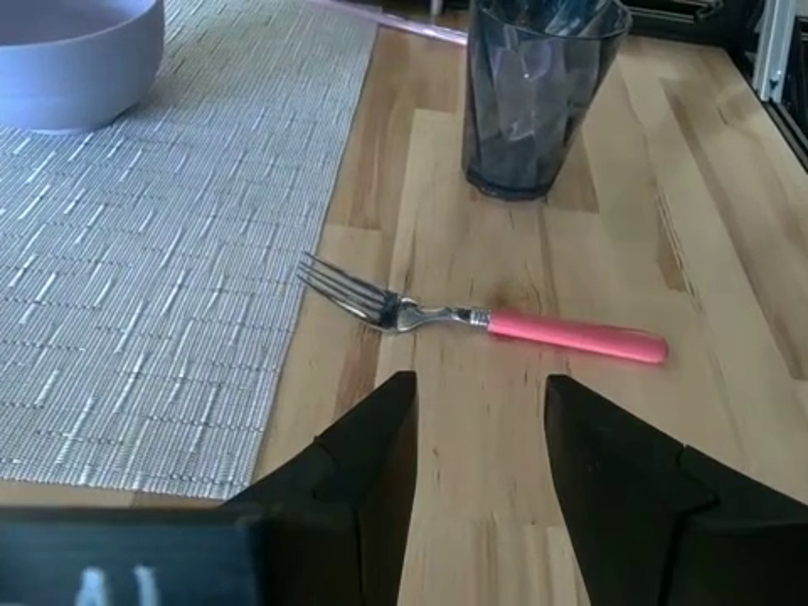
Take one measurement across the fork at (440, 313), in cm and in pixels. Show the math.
Actual span ~ 19.1 cm
Endpoints: (303, 282), (652, 363)
Span in pixels = sqrt((652 - 303)**2 + (363 - 282)**2) = 358 px
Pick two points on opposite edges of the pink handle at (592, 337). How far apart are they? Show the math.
Actual span ~ 9.4 cm
Endpoints: (490, 318), (667, 351)
Span in pixels = sqrt((667 - 490)**2 + (351 - 318)**2) = 180 px
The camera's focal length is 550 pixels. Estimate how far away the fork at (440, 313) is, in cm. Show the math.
Depth = focal length * actual span / span in pixels = 550 * 19.1 / 358 = 29.3 cm
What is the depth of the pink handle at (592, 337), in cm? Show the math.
Depth = focal length * actual span / span in pixels = 550 * 9.4 / 180 = 28.7 cm
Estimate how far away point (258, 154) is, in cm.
36.4
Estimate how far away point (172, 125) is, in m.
0.374
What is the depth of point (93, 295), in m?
0.273
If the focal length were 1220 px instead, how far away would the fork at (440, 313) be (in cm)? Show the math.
Depth = focal length * actual span / span in pixels = 1220 * 19.1 / 358 = 65.1 cm
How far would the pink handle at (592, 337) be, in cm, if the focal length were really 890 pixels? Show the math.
Depth = focal length * actual span / span in pixels = 890 * 9.4 / 180 = 46.5 cm
